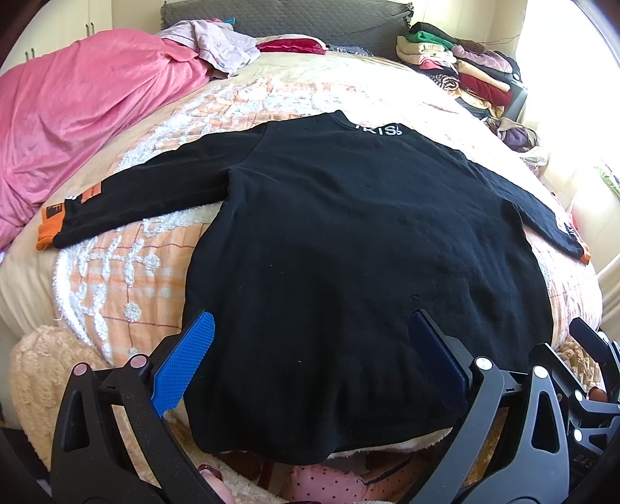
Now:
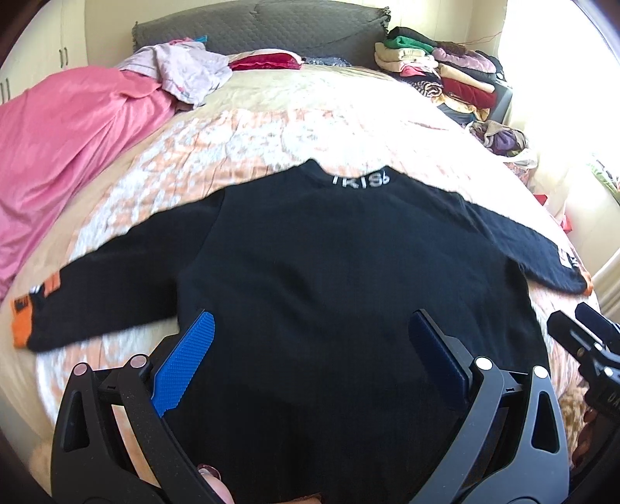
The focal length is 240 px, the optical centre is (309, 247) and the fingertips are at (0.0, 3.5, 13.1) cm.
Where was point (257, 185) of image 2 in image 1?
[294, 122]
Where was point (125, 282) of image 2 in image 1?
[174, 179]
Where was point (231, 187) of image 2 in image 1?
[272, 122]
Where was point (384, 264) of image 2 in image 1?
[397, 181]
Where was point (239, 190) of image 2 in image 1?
[279, 124]
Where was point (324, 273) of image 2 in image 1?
[349, 178]
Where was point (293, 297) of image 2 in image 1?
[325, 189]
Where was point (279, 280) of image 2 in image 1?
[313, 178]
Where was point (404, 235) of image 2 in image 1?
[413, 167]
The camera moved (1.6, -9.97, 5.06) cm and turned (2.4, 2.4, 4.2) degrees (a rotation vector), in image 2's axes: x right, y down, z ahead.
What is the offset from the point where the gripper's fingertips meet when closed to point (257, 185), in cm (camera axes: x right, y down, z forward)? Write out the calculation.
Match in image 1: (294, 122)
Lens distortion: too large to triangulate
Estimated depth: about 30.2 cm
Right of the camera: about -6.8 cm
Down from the camera: about -8.2 cm
From the fingertips = (right, down, depth) - fingertips = (-6.8, -8.2, 30.2) - (0.0, 3.5, 13.1) = (-6.8, -11.7, 17.1) cm
If I closed now, would that point be between the fingertips? no
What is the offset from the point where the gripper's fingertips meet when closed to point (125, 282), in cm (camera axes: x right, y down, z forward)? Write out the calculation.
Match in image 1: (174, 179)
Lens distortion: too large to triangulate
Estimated depth: about 20.3 cm
Right of the camera: about -20.2 cm
Down from the camera: about 3.8 cm
From the fingertips = (right, down, depth) - fingertips = (-20.2, 3.8, 20.3) - (0.0, 3.5, 13.1) = (-20.2, 0.3, 7.2) cm
If I closed now, would that point be between the fingertips? no
